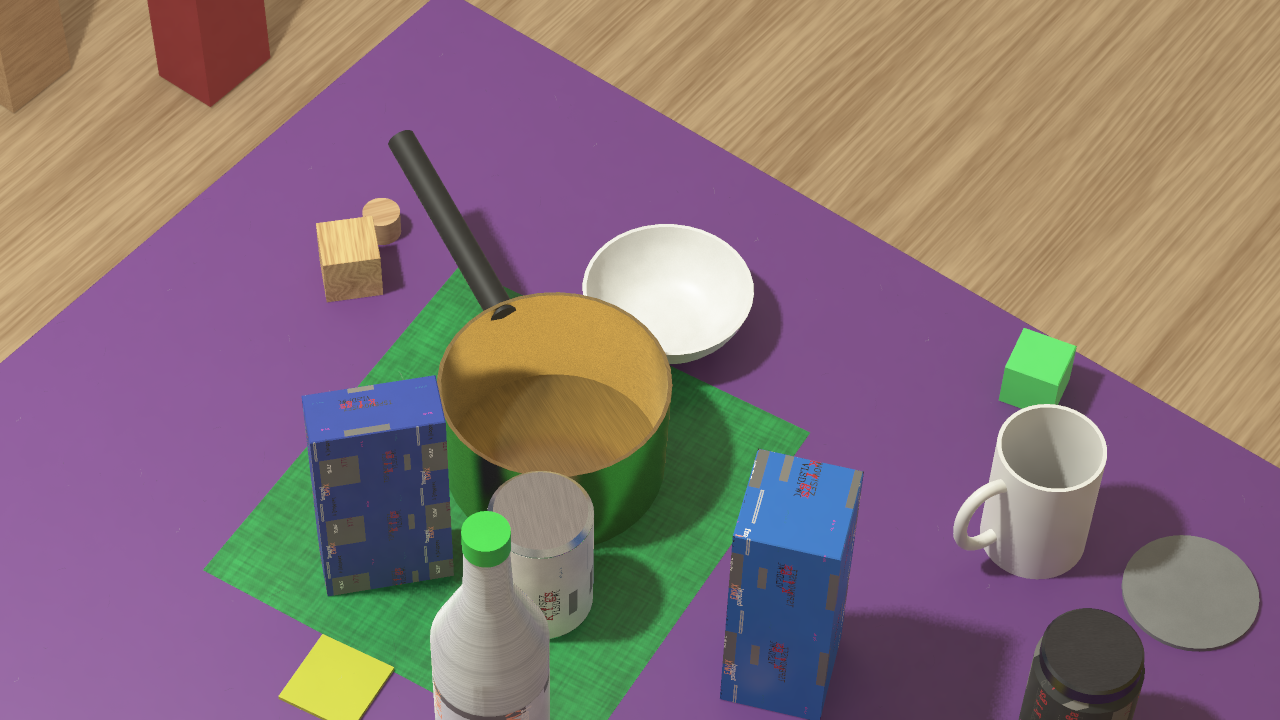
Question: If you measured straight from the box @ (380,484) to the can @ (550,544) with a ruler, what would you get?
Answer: About 12 centimeters apart.

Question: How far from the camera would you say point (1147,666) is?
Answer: The depth is 204 centimeters.

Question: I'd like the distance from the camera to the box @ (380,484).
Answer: The depth is 197 centimeters.

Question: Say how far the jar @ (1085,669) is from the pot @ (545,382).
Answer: That's roughly 50 centimeters.

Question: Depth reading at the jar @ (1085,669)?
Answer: I'd say 191 centimeters.

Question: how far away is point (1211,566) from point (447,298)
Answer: Estimated: 62 centimeters.

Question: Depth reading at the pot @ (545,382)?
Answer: I'd estimate 218 centimeters.

